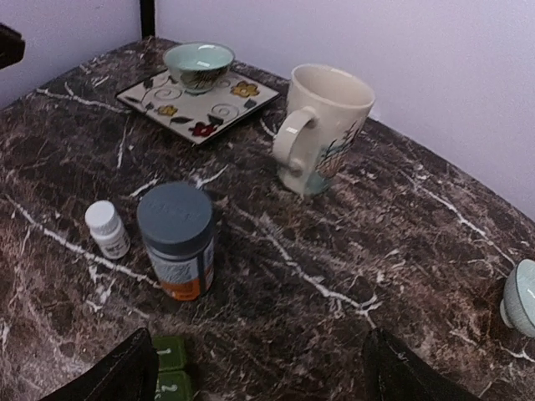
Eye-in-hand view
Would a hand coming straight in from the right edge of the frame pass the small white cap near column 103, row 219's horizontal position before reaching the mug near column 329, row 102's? no
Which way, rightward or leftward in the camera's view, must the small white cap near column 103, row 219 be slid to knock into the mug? rightward
